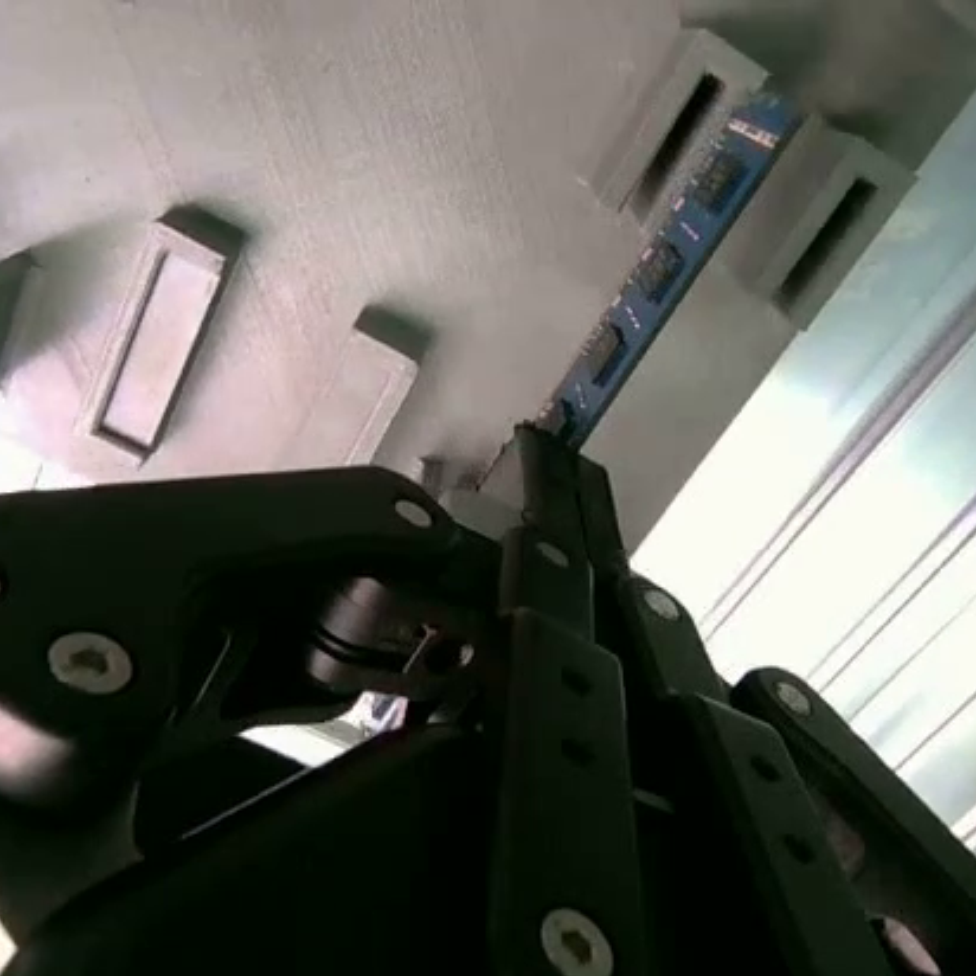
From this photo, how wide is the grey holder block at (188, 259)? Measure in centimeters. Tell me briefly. The real width of the grey holder block at (188, 259) is roughly 1.7 centimetres.
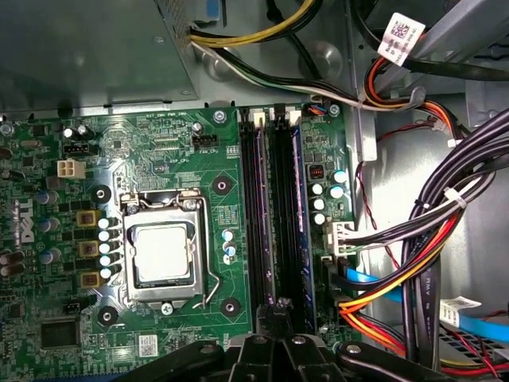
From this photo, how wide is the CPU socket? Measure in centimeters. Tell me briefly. The real width of the CPU socket is roughly 5.0 centimetres.
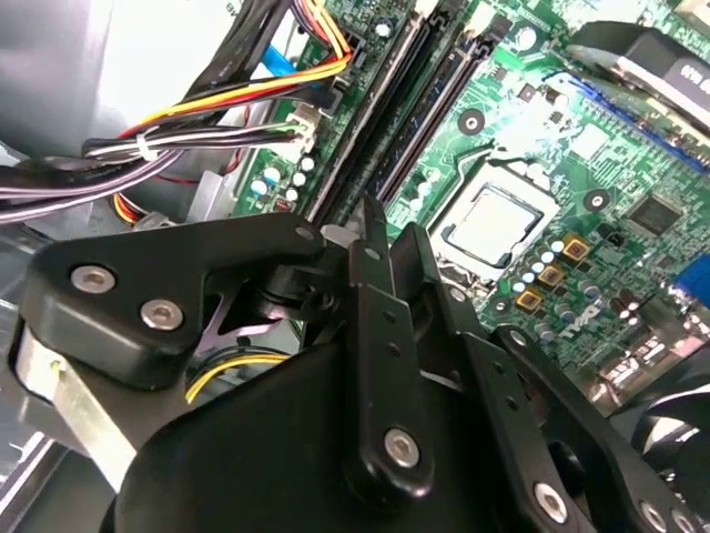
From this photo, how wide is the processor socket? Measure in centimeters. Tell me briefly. The real width of the processor socket is roughly 5.4 centimetres.
